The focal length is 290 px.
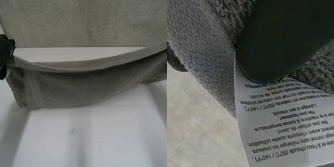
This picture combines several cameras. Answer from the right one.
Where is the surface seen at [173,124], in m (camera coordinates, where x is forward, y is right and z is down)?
(0.700, -0.190, 0.103)

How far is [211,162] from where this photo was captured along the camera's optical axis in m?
0.72

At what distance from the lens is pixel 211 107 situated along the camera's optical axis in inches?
28.27

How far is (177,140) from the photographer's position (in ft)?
2.31

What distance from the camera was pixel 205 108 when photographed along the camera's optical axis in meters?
0.71

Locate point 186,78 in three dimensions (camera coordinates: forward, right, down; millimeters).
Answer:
(703, -160, -14)

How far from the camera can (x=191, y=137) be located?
0.71 m

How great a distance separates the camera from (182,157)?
2.320 feet

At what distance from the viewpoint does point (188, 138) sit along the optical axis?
70.9 centimetres

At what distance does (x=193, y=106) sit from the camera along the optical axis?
0.71m

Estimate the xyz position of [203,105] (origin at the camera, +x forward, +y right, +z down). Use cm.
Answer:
(71.4, -11.9, 5.6)

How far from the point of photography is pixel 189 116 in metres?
0.71
